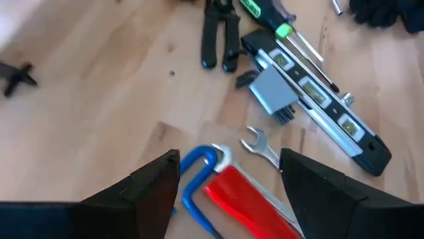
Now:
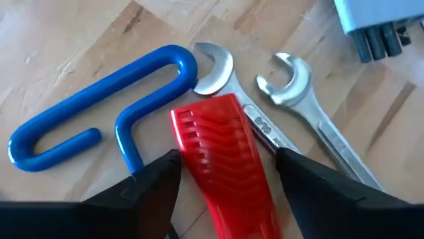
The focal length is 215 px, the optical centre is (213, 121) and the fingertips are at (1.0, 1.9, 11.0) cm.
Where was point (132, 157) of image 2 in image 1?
[196, 212]
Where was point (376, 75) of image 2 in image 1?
[288, 129]
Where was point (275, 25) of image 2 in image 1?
[236, 117]
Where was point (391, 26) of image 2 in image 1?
[286, 107]
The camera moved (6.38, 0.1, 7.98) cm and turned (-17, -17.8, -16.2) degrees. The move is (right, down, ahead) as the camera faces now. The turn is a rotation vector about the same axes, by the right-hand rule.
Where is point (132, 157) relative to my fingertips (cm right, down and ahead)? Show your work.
Same point in image 1: (196, 212)
Lens distortion: small
Without the rotation = (196, 212) rotated by (17, 17.8, 16.2) degrees = (247, 146)
Shift in x = 247 - 132 = 115 px
Pixels from centre = 247 - 213 = 34 px
Depth = (focal length · move right - pixels from centre · move ahead) / shift = (215 · 6.38 - 34 · 7.98) / 115 = (1371.7 - 271.32) / 115 = 1100.38 / 115 = 9.6 cm
Right of the camera = (x - centre x) · depth / focal length = (132 - 213) · 9.6 / 215 = -3.6 cm
Down from the camera = (y - centre y) · depth / focal length = (157 - 121) · 9.6 / 215 = 1.6 cm
Offset = (right, down, depth) - fingertips = (-3.6, 1.6, 9.6) - (1.0, 1.9, 11.0) = (-4.6, -0.3, -1.4) cm
Would the fingertips close on that exact spot? maybe
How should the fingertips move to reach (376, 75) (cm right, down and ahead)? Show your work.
Same point in image 1: (288, 129)
Lens distortion: small, but the point shifts too little to triangulate reliably
Depth by eye ≈ 10.5 cm
Right of the camera = (x - centre x) · depth / focal length = (376 - 213) · 10.5 / 215 = 8.0 cm
Down from the camera = (y - centre y) · depth / focal length = (75 - 121) · 10.5 / 215 = -2.2 cm
Offset = (right, down, depth) - fingertips = (8.0, -2.2, 10.5) - (1.0, 1.9, 11.0) = (7.0, -4.1, -0.5) cm
Would the fingertips close on that exact spot? no
